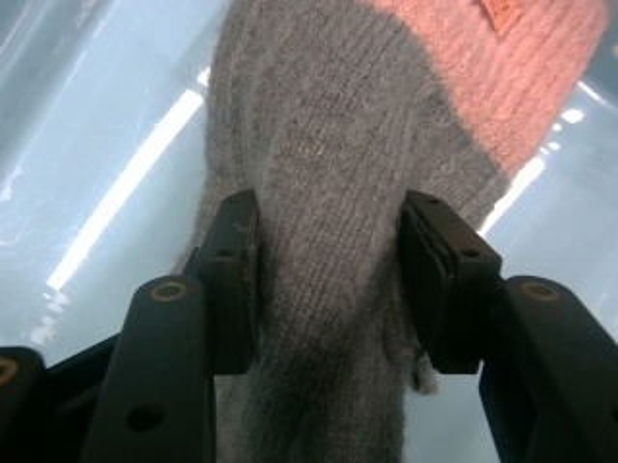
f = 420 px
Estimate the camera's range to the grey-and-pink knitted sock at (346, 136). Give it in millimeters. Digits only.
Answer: 99
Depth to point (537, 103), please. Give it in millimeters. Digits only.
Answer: 122
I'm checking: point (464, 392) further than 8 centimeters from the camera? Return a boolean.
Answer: True
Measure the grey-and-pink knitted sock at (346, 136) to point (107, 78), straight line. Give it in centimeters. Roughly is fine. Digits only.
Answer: 9
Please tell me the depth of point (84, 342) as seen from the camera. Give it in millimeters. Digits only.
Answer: 143
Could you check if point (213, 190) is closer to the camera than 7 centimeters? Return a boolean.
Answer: False
